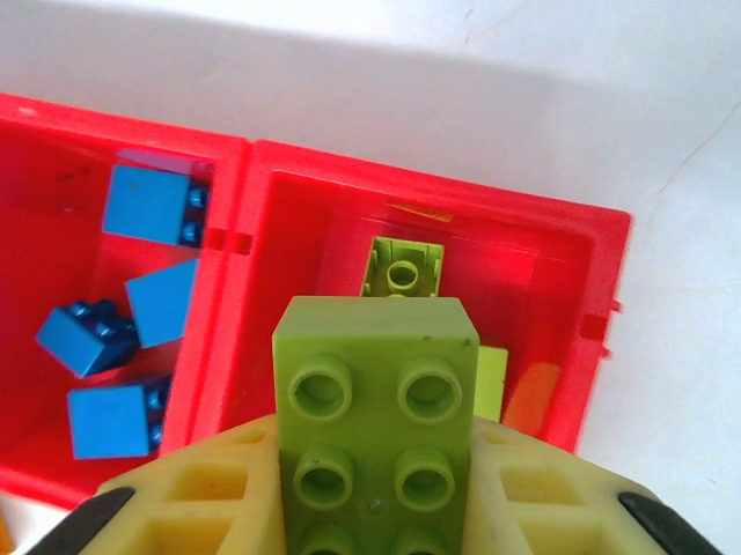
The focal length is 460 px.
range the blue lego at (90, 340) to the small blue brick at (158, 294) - 4.0 cm
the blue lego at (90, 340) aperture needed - 4.0 cm
